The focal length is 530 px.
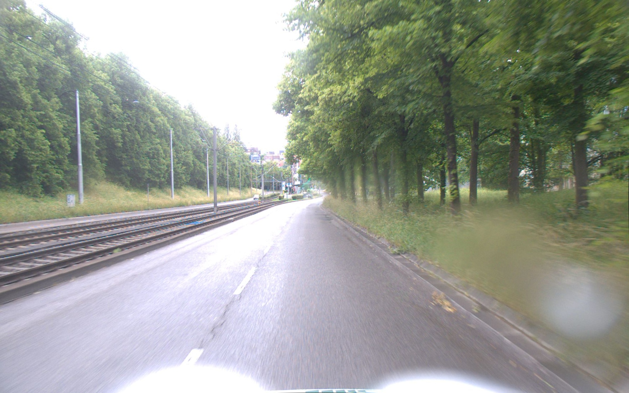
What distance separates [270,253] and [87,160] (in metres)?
44.0

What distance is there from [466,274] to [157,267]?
6365 millimetres

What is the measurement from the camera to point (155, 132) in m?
74.1

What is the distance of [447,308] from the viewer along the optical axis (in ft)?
24.0

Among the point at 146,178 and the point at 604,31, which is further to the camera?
the point at 146,178

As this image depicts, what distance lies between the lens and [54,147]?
4764 cm

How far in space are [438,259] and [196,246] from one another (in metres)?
7.95

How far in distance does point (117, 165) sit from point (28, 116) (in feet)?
80.8

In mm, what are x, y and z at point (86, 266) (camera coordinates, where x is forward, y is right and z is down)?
(10119, -4452, 1340)

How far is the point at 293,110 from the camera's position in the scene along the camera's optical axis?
26655mm

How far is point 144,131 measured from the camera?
73689 millimetres

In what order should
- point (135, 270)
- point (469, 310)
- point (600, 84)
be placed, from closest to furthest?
point (469, 310), point (135, 270), point (600, 84)

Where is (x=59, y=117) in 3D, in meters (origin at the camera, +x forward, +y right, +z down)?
(49.71, -24.47, -6.82)

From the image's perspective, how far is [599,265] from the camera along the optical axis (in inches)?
225

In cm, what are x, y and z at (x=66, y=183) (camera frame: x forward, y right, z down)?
(4759, -2281, -87)

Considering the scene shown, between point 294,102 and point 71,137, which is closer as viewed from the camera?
point 294,102

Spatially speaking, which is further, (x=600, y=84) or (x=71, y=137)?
(x=71, y=137)

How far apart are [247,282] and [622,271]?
584 centimetres

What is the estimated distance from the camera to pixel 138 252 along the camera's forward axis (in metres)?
13.2

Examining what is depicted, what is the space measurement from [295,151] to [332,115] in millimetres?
27987

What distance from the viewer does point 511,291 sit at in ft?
20.7

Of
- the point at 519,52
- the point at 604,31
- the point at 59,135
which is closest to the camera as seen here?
the point at 604,31

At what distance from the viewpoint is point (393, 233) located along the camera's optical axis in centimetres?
1575
